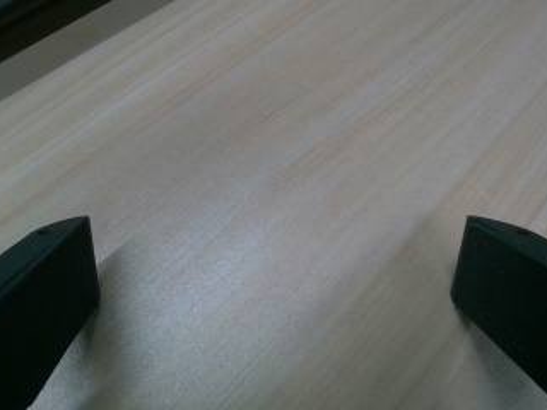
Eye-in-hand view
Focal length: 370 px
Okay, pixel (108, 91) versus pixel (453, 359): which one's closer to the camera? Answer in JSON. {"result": "pixel (453, 359)"}
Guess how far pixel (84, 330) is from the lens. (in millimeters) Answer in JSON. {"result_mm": 87}
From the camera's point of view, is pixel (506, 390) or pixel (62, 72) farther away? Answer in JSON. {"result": "pixel (62, 72)"}
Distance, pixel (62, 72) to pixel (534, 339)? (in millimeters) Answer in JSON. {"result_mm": 172}
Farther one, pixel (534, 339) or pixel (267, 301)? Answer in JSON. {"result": "pixel (267, 301)"}
